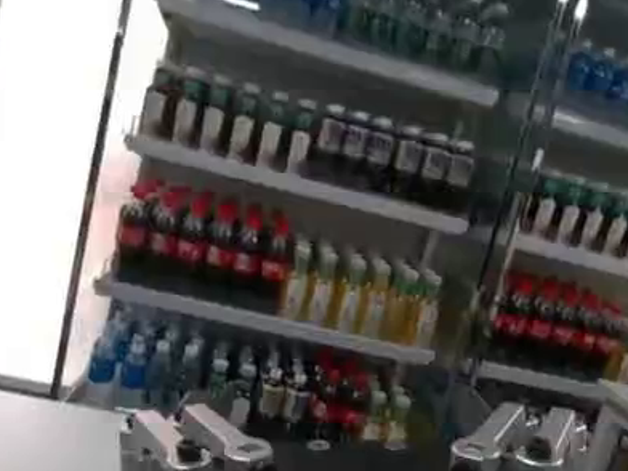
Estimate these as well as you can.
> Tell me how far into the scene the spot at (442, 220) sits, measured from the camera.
Approx. 1.38 m
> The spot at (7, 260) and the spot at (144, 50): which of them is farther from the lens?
The spot at (7, 260)
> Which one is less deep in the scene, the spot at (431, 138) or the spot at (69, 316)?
The spot at (69, 316)
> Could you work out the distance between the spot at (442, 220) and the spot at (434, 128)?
Approx. 0.37 m
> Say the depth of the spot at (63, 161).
Approx. 1.86 m
